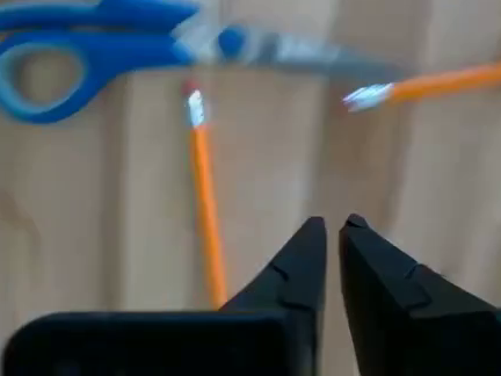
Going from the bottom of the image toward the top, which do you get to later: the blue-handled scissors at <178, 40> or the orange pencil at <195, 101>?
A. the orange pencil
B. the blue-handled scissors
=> B.
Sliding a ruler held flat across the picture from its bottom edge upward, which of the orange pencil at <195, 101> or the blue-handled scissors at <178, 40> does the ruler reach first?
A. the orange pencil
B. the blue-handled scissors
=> A.
